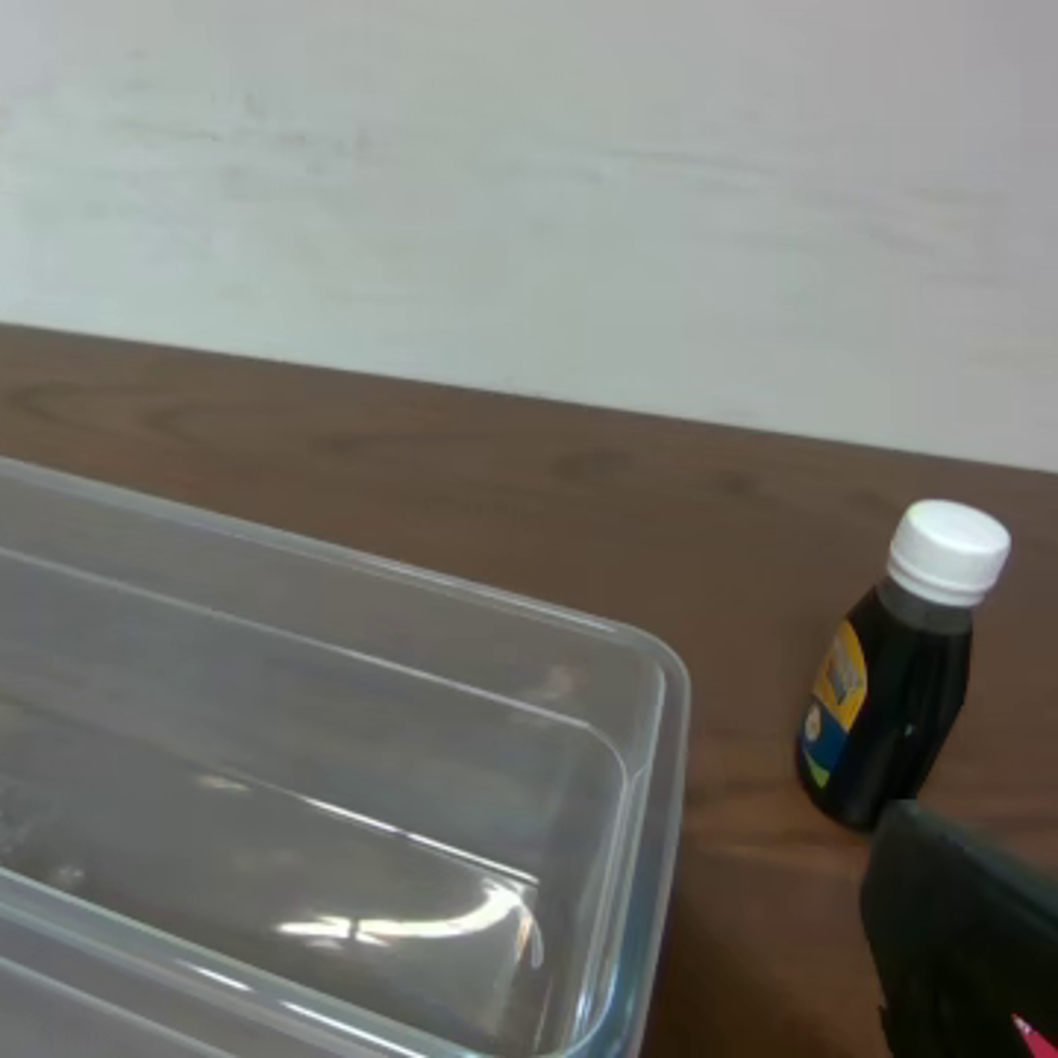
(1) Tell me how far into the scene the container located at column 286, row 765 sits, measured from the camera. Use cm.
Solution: 31.2 centimetres
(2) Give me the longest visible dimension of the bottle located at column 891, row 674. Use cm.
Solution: 11.1 centimetres
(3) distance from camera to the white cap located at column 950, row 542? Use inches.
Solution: 10.9 inches
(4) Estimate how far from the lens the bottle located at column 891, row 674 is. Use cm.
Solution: 29.4 centimetres
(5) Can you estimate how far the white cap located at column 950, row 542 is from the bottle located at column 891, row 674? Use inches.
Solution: 1.8 inches
